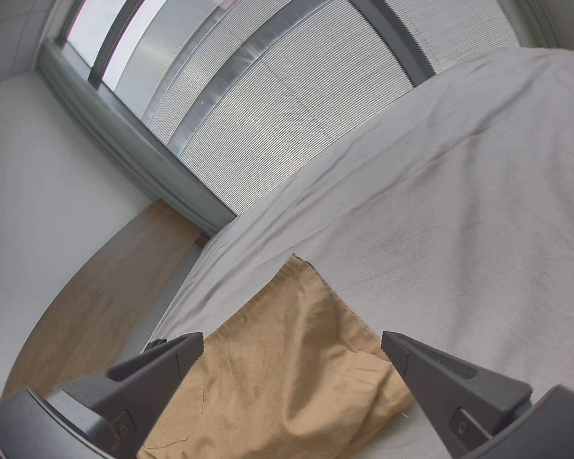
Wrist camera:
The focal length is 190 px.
- 70 in — is the spot at (130, 286) closer than that to the camera?
a) No
b) Yes
- b
- 20 in — is the spot at (254, 188) closer than that to the camera?
a) Yes
b) No
- b
- 20 in — is the spot at (265, 133) closer than that to the camera?
a) No
b) Yes
- a
